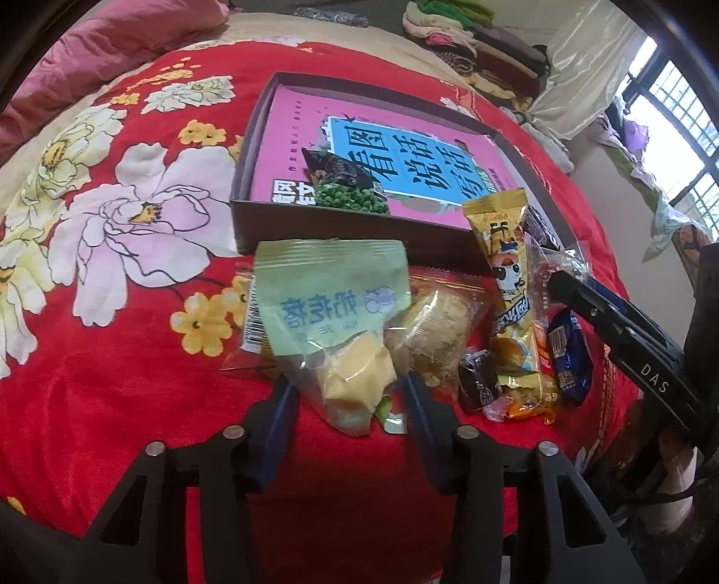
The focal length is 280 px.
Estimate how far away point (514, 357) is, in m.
0.14
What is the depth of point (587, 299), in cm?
12.5
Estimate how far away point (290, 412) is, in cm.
9.4
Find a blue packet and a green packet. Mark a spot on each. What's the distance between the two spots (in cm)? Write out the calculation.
Blue packet: at (573, 365), depth ≈ 13.7 cm
Green packet: at (323, 293), depth ≈ 10.7 cm
Offset across the image ≈ 16.1 cm
Depth offset = 13.7 − 10.7 = 3.0 cm
Distance = √(offset across the image² + depth offset²) = √(16.1² + 3.0²) = 16.4 cm
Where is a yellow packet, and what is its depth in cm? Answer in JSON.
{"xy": [517, 341], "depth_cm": 13.7}
